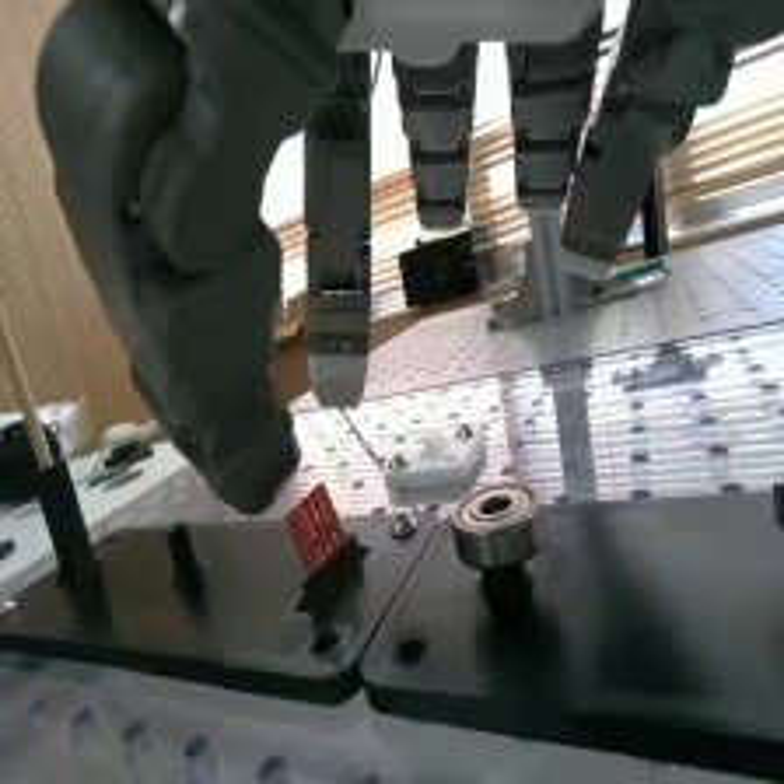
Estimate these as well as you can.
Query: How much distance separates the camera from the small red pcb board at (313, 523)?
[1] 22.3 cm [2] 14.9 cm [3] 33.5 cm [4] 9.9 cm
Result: 2
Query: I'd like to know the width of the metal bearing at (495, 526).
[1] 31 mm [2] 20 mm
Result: 2
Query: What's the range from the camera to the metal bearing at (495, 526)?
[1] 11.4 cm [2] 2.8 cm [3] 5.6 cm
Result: 1
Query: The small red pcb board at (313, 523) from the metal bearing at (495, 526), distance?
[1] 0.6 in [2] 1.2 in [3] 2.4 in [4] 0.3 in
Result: 3
